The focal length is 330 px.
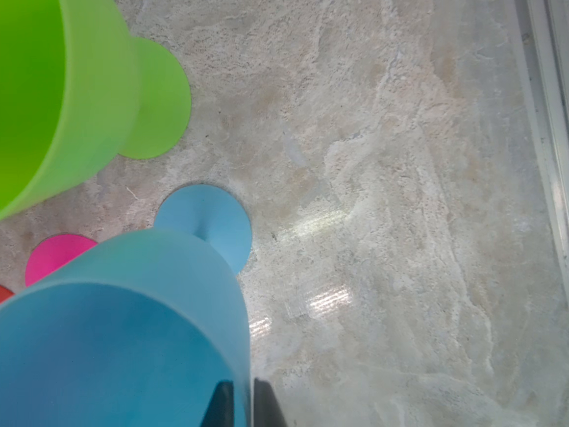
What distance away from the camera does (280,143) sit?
0.236m

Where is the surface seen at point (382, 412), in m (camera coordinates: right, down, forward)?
(0.081, 0.159, 0.295)

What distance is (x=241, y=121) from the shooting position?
9.03 inches

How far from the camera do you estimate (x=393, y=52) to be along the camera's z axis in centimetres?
23.2

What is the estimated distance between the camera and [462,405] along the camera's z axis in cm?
30.1

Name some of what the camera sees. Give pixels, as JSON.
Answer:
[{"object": "blue wine glass", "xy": [102, 376]}]

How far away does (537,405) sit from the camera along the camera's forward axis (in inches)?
12.11

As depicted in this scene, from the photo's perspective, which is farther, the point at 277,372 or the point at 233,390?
the point at 277,372

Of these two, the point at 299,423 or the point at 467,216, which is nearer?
the point at 467,216

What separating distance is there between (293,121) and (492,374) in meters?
0.255

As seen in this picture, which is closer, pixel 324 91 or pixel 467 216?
pixel 324 91

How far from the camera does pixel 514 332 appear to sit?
0.951 feet

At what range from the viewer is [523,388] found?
302 millimetres

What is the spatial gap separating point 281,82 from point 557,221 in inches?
9.63

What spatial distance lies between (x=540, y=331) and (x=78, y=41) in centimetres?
35.6

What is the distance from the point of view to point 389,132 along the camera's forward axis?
0.244m

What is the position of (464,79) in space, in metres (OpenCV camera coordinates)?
(0.120, -0.086, 0.242)

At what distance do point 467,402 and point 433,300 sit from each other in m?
0.095
